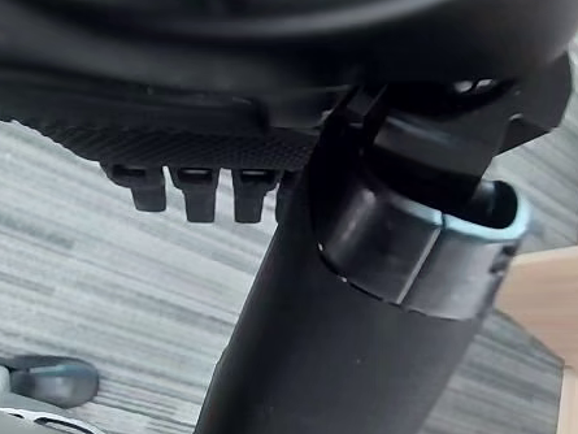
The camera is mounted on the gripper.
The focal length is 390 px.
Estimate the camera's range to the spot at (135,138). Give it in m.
Around 0.079 m.

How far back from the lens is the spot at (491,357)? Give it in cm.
Around 81.6 cm.

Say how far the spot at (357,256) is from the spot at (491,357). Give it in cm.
Around 91.7 cm.

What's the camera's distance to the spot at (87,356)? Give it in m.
Around 0.498 m.

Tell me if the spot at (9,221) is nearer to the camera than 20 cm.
No.

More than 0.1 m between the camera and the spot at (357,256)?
No.

